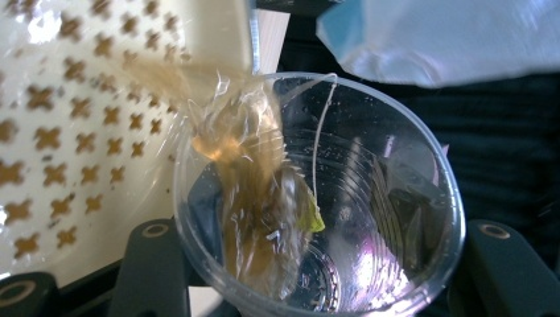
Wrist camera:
If I'm looking through this camera, how far away is pixel <416, 81>? Measure in centimeters. Return JSON. Answer: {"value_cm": 16.4}
Pixel <210, 85> or pixel <82, 172>, which one's closer? Return JSON. Answer: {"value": "pixel <82, 172>"}
Could you work out the distance between pixel <488, 64> and pixel <210, 85>? Measure in centimeters. Return JSON. Answer: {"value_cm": 12.6}
distance camera pixel <24, 281>
Measure in centimeters. Return JSON. Answer: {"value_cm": 5.9}
